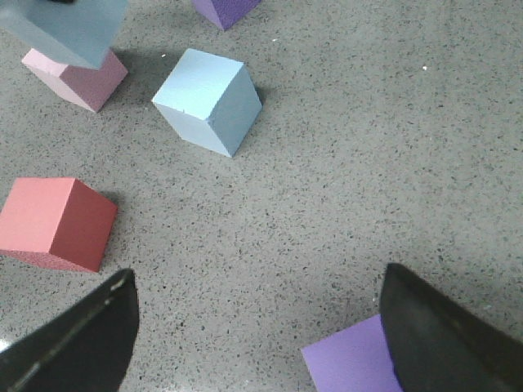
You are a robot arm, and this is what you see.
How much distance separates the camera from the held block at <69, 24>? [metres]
0.294 metres.

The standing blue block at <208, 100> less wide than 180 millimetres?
Yes.

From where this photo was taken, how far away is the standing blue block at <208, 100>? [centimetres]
31.7 centimetres.

